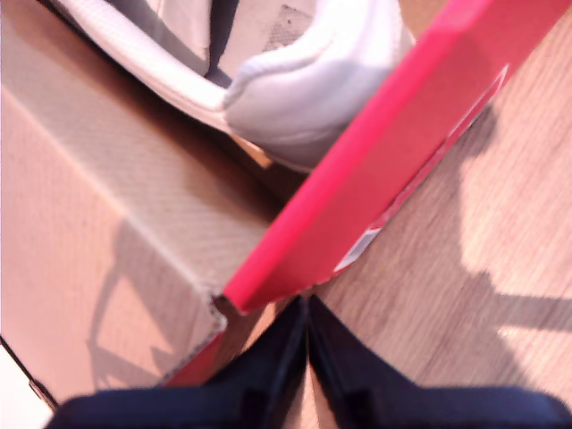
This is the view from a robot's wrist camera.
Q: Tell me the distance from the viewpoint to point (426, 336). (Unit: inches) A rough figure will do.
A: 7
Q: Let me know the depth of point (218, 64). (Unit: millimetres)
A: 190
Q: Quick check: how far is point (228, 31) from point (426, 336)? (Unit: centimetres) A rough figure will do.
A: 16
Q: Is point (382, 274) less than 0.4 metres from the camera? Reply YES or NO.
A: YES
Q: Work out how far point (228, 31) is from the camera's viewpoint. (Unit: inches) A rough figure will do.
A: 7
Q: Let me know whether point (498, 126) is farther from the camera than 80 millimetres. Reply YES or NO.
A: YES
